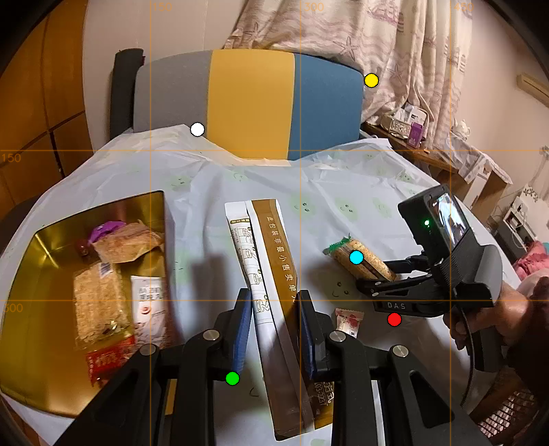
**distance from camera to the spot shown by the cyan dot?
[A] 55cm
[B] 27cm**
B

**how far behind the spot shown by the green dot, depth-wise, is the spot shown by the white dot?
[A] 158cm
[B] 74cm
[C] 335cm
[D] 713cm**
B

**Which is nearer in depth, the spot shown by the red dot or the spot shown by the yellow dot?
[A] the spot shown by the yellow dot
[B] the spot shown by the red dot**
B

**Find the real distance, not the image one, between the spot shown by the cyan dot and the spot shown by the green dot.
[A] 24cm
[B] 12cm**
A

